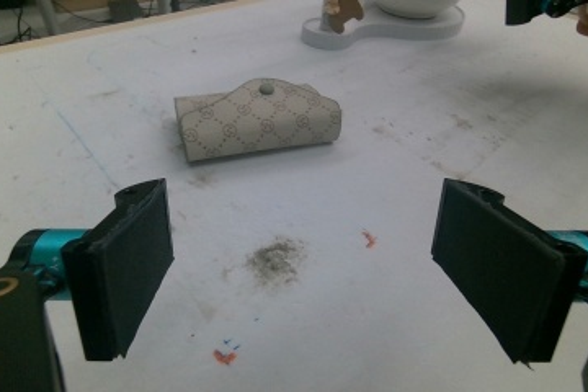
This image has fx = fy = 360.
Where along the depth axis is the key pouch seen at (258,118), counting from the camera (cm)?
Approx. 22.9 centimetres.
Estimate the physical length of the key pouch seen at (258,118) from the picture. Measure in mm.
Approx. 108 millimetres.
